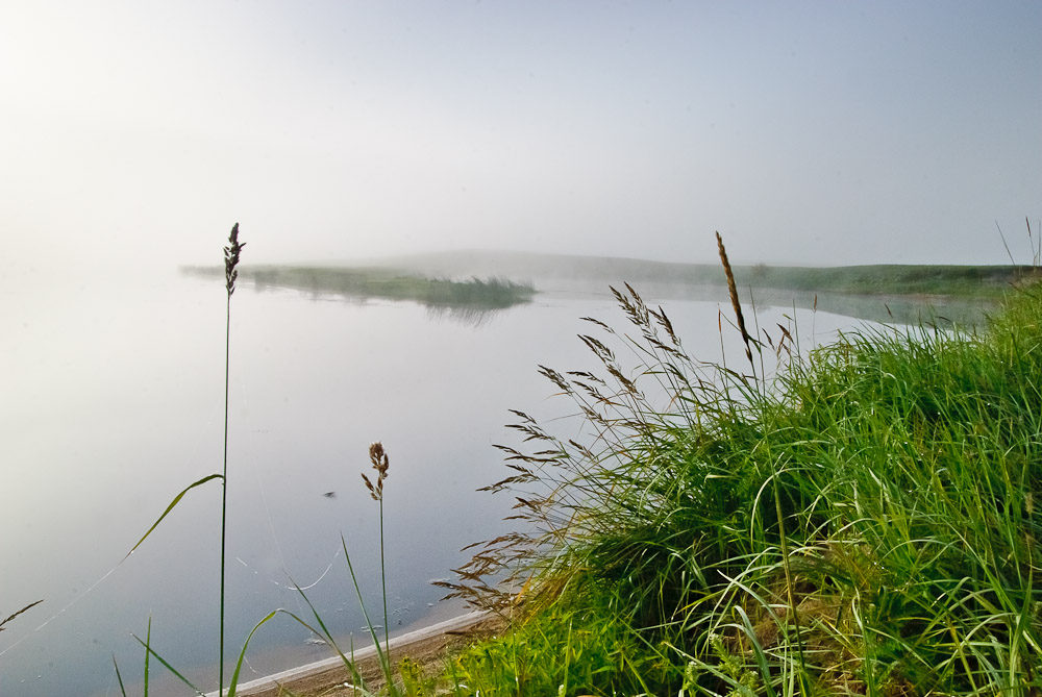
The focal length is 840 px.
[request] How wide is the grass seed head at (231,259), for grasping purposes?
[reply] 0.017 m.
[request] Camera-to-tall seeded grass spike at (378,497) range?
[reply] 1.193 m.
[request] Tell me how long the grass seed head at (231,259) is, end to end.
[reply] 0.094 m.
[request] How far away from the viewer does the grass seed head at (231,259) sit?
[reply] 1.070 m.
